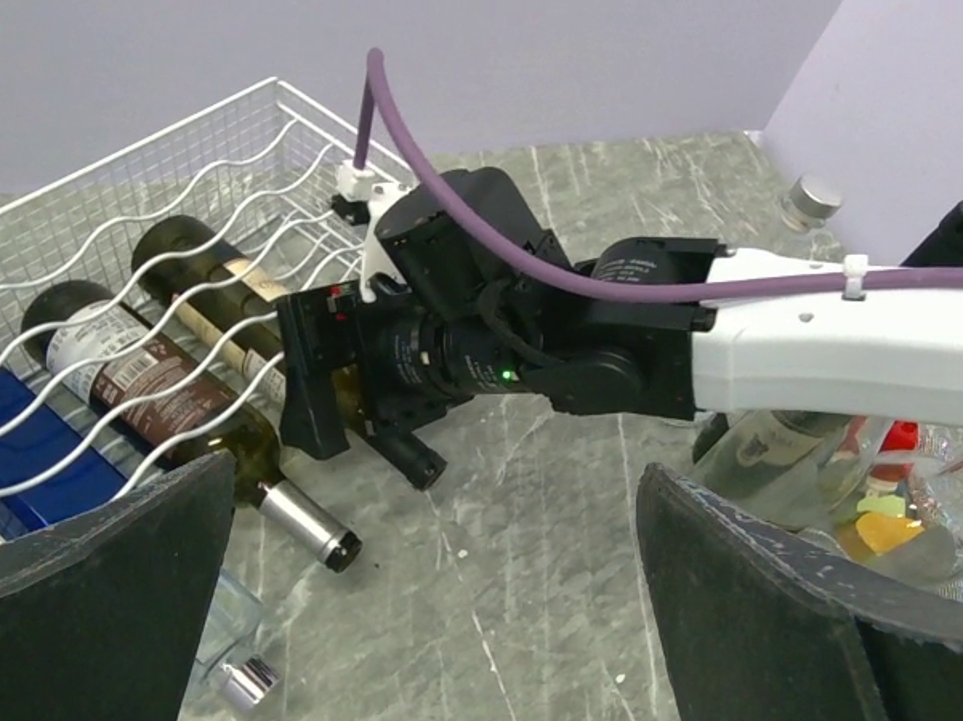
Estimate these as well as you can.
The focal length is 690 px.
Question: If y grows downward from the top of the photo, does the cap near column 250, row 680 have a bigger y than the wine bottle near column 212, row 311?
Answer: Yes

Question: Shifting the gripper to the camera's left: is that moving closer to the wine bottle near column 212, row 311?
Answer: Yes

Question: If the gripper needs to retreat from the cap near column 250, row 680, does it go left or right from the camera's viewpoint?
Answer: Right

